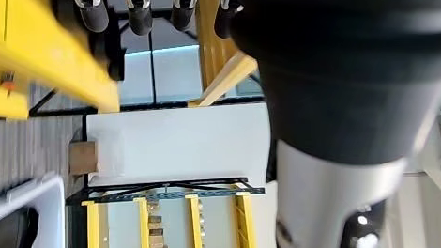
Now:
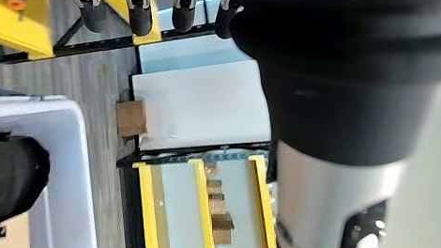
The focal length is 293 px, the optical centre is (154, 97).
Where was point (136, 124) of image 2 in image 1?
[87, 163]
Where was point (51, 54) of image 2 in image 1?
[26, 117]
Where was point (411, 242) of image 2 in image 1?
out of view
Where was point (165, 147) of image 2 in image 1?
[112, 183]
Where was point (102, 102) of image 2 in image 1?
[58, 145]
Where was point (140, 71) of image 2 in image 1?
[93, 112]
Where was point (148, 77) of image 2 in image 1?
[101, 117]
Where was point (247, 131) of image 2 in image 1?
[187, 169]
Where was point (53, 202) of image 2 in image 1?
out of view
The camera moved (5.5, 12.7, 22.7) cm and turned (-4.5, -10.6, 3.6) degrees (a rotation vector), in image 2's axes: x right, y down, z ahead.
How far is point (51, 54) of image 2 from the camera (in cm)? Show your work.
Match in image 1: (26, 117)
Lens distortion: small
With the camera's turn undone = (26, 117) rotated by (4.5, 10.6, -3.6) degrees = (87, 99)
Disparity in y = 99 - 54 = 45 px
Pixels from centre = 99 - 97 = 2 px
Depth = (focal length * move down - pixels from centre * move ahead) / disparity = (293 * 12.7 - 2 * 22.7) / 45 = (3721.1 - 45.4) / 45 = 3675.7 / 45 = 81.7 cm
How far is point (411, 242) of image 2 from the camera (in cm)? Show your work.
Match in image 1: out of view, so can't triangulate
Depth ≈ 140.4 cm
